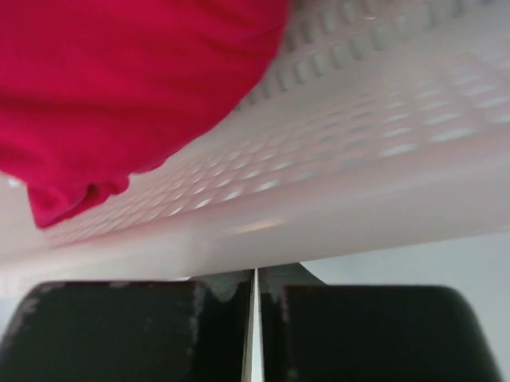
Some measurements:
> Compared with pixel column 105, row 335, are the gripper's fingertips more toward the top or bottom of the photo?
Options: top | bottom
top
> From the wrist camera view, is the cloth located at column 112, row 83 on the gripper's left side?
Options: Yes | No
Yes
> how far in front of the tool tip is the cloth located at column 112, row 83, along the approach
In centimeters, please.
2.4 centimeters
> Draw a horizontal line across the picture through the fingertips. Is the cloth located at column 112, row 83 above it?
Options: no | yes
yes
